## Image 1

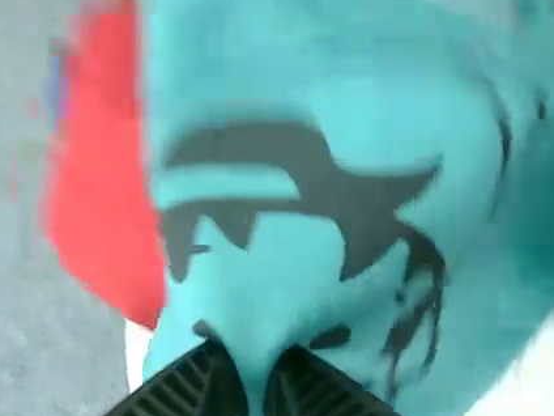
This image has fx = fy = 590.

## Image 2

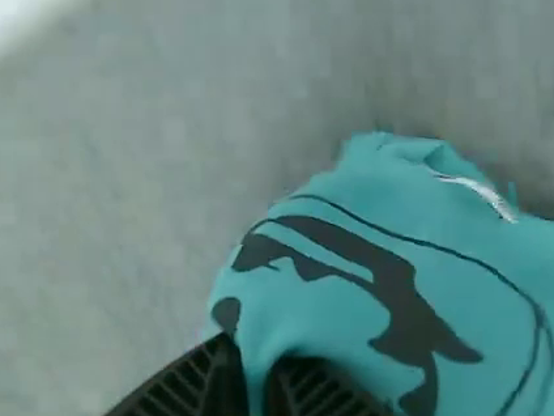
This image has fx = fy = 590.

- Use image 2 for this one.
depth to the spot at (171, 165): 36.1 centimeters
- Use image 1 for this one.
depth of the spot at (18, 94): 35.5 centimeters
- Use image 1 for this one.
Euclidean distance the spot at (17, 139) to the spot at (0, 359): 13.4 centimeters
